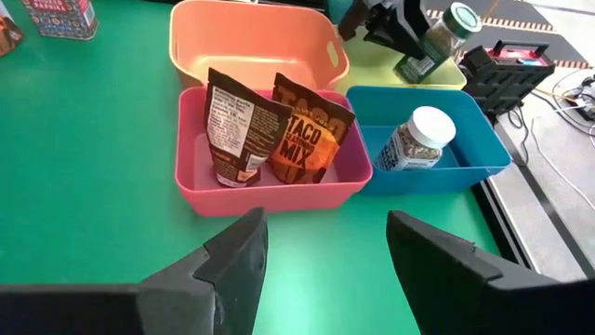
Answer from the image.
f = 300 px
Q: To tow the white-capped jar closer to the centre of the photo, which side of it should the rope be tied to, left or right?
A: Left
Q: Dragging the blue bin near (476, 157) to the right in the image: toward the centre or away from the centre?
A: Away from the centre
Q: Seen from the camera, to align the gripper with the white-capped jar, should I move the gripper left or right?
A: Right
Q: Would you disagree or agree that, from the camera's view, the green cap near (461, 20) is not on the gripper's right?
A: Disagree
